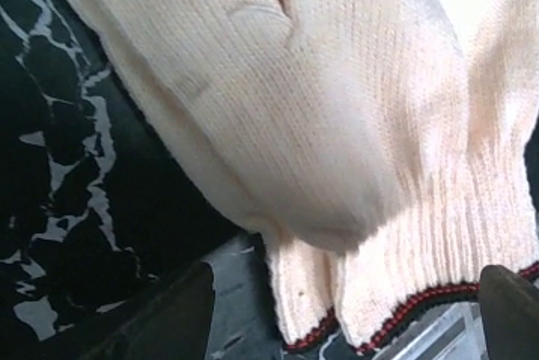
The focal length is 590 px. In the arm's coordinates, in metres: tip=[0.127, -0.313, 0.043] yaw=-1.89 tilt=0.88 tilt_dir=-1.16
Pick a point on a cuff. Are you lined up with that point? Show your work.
Cuff: at (405, 243)
Spot straight below the gripper: (300, 253)
Gap right in the image: about 0.030 m
Gap up in the image: about -0.002 m
Image right, in the arm's axes = (cos(yaw), sin(yaw)) = (cos(-1.89), sin(-1.89)) = (-0.314, -0.949)
Image up, in the arm's axes = (-sin(yaw), cos(yaw)) = (0.949, -0.314)
Move = gap right * image right + gap up * image up = 0.030 * (-0.314, -0.949) + (-0.002) * (0.949, -0.314) = (-0.011, -0.028) m
Goal = tip + move = (0.127, -0.313) + (-0.011, -0.028) = (0.116, -0.341) m
Length of the move = sqrt((-0.011)^2 + (-0.028)^2) = 0.030 m
Lined up (within 0.02 m)? 0.030 >= 0.02, so no
